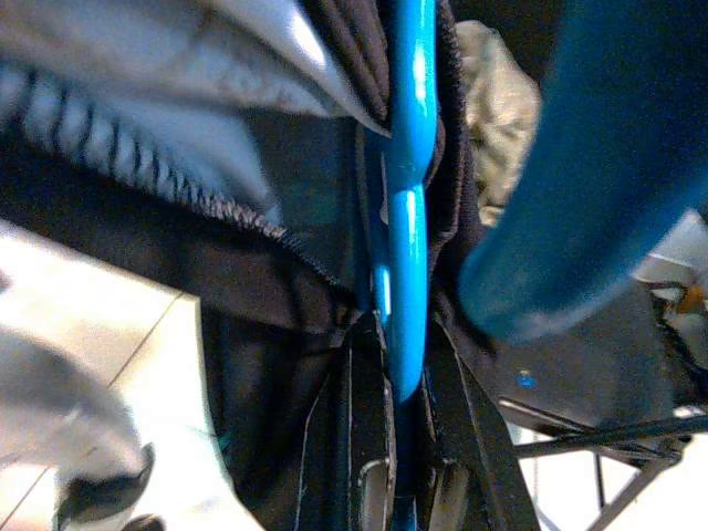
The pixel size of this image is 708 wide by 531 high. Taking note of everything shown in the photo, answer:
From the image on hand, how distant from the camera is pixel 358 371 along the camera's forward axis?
0.08m

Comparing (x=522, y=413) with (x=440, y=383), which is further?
(x=522, y=413)

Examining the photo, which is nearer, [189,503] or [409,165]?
[409,165]

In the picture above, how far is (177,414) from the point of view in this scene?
834 millimetres

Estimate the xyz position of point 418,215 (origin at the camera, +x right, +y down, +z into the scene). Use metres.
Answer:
(0.011, -0.007, 0.075)

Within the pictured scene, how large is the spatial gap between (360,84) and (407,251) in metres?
0.03

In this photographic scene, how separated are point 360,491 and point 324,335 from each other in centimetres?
5.9

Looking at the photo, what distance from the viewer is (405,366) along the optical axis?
7.7 centimetres

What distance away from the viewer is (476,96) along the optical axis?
35.95 inches

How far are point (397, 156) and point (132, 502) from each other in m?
0.63

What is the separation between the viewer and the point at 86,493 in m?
0.50

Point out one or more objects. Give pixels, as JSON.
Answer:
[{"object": "blue hanger", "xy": [403, 221]}]

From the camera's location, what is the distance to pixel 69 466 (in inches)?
17.65

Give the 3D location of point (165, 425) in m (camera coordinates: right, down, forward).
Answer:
(-0.343, 0.311, 0.819)

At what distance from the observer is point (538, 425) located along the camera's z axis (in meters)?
0.63

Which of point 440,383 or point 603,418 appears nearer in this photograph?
point 440,383

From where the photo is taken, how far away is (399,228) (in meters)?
0.07

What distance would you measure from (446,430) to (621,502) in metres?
0.79
